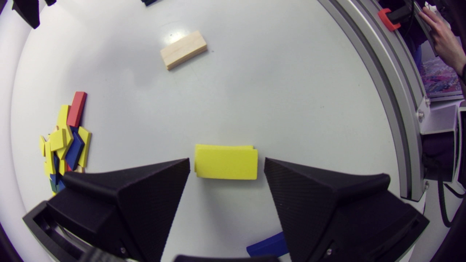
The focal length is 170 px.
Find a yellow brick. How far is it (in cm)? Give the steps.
Position in the image: (224, 164)
Opposite edges: (194, 162), (257, 163)
Span in the image = sqrt((257 - 194)^2 + (163 - 162)^2) = 63 px
Physical span ≈ 4.5 cm
Distance = focal length * physical span / span in the image = 170 * 4.5 / 63 = 12.1 cm
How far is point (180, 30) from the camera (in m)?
0.143
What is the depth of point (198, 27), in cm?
14.2
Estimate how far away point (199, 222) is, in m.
0.120
